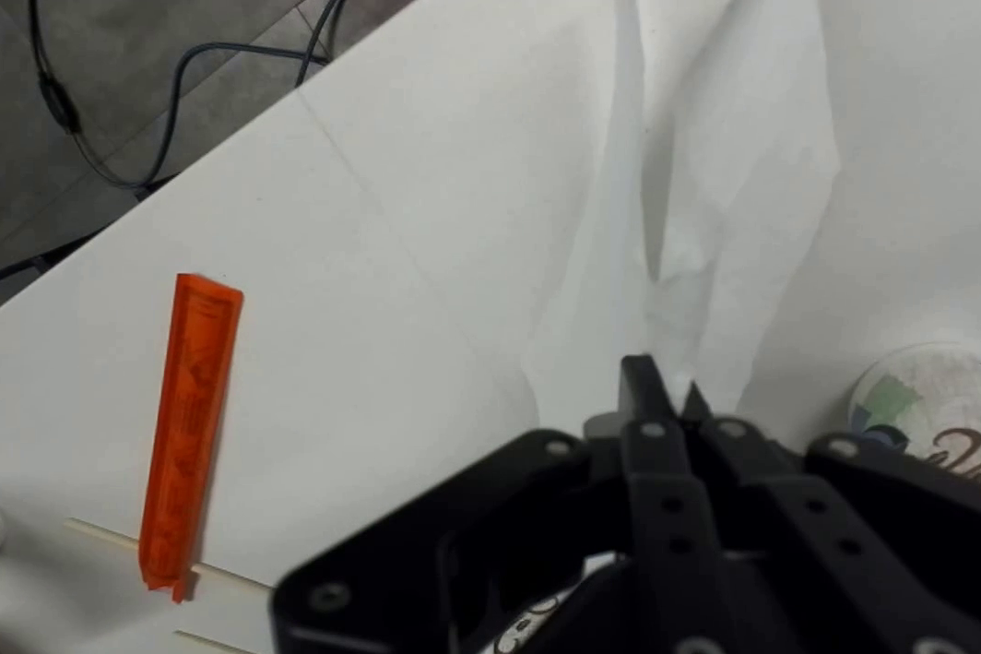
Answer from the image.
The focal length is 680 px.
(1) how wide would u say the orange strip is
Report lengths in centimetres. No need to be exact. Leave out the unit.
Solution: 3
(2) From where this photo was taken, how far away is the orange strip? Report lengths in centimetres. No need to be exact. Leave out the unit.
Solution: 34
